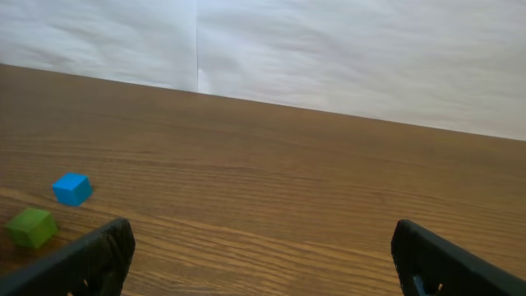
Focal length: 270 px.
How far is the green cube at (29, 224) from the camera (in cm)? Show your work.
Physical span ≈ 3.9 cm
Edge pixels: (20, 212), (44, 243)
Apparent span = √((44 - 20)² + (243 - 212)²) = 39 px
Depth = focal length × physical span / apparent span = 270 × 3.9 / 39 = 27.0 cm
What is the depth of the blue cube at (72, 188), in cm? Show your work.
Physical span ≈ 4.0 cm
Edge pixels: (72, 173), (72, 205)
Apparent span = 205 - 173 = 32 px
Depth = focal length × physical span / apparent span = 270 × 4.0 / 32 = 33.8 cm
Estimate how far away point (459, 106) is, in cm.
57.6
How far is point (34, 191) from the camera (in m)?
0.336
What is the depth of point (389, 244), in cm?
31.8
